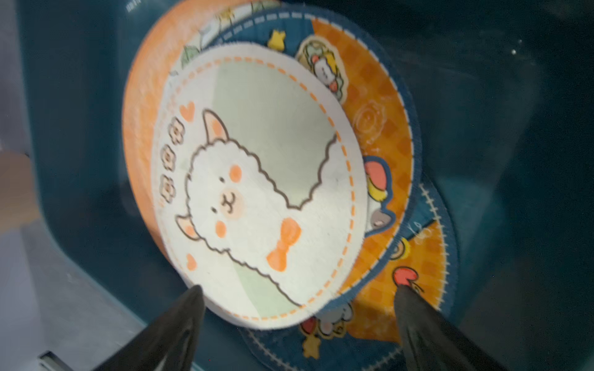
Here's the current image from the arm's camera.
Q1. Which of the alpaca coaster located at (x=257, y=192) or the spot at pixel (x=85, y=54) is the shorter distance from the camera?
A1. The alpaca coaster located at (x=257, y=192).

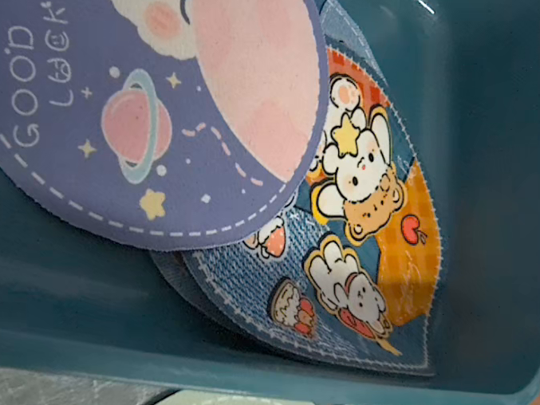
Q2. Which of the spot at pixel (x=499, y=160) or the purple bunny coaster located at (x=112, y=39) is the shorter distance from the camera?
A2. The purple bunny coaster located at (x=112, y=39).

